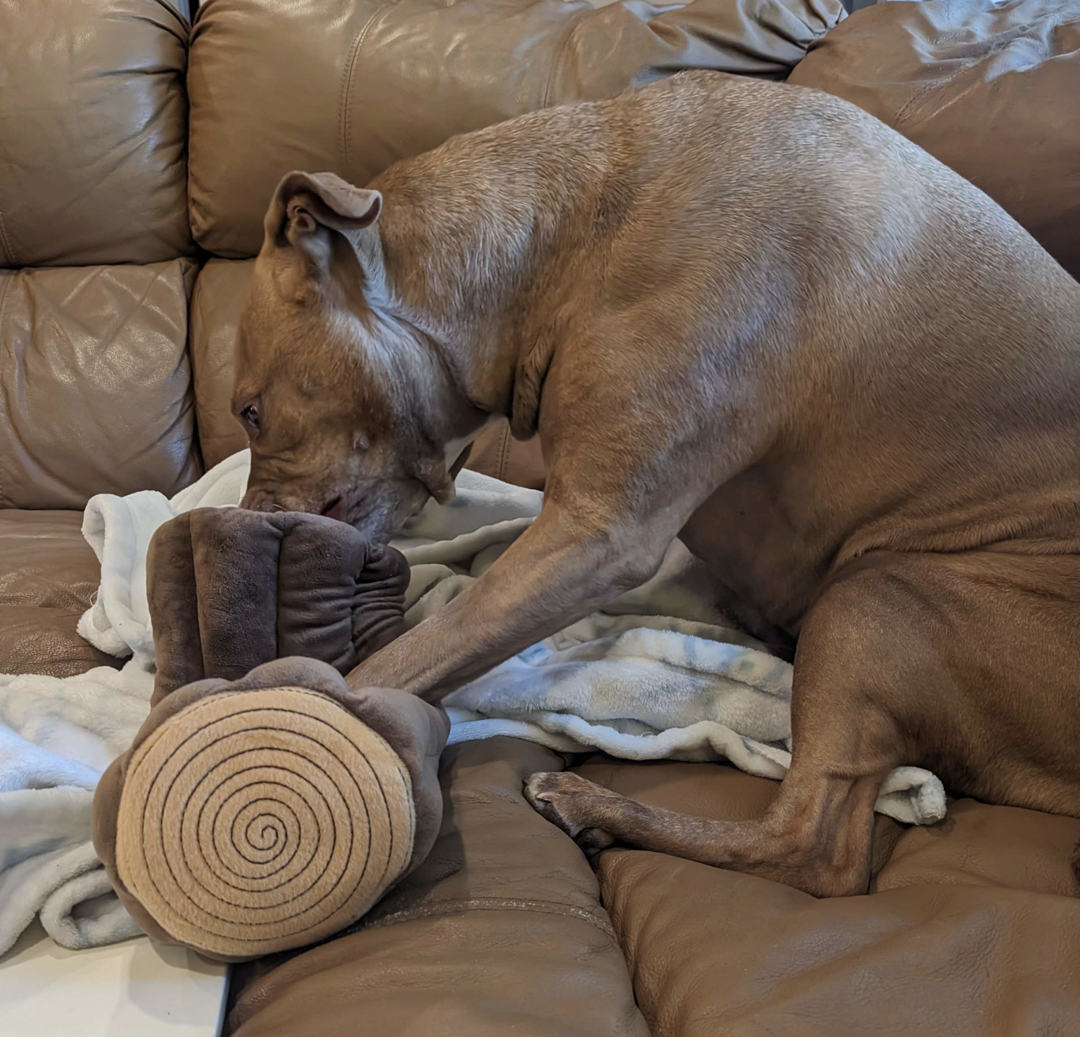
Q: Tell me the width of the plush log toy in the real world.
[1] 7.6cm [2] 11.9cm [3] 18.6cm [4] 4.8cm
A: [3] 18.6cm
Q: Estimate the camera's range to the plush log toy.
[1] 80.5cm [2] 18.0cm [3] 170.1cm [4] 38.1cm
A: [1] 80.5cm
